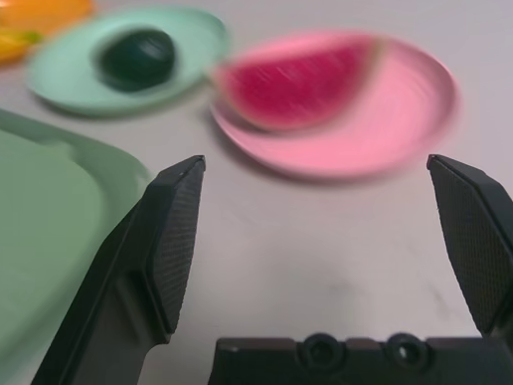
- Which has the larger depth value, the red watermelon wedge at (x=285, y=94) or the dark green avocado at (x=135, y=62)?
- The dark green avocado.
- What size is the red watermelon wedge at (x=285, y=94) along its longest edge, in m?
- Approximately 0.106m.
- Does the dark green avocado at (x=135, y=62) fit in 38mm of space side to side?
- No.
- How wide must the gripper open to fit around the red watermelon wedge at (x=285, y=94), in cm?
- Approximately 5.3cm.
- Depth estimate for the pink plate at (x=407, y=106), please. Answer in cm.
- Approximately 32.2cm.
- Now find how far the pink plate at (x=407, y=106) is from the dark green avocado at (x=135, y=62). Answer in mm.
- Approximately 232mm.
